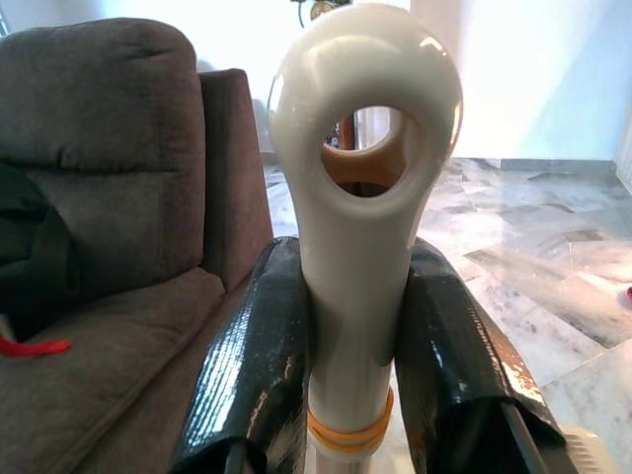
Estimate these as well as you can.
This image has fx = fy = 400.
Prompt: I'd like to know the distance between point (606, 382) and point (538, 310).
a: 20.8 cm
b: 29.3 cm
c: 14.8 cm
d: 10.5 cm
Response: b

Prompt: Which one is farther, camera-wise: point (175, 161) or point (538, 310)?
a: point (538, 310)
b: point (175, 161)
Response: a

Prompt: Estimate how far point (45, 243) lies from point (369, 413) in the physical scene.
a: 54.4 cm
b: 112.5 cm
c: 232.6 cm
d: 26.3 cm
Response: a

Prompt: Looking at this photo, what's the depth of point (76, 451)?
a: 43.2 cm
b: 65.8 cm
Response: a

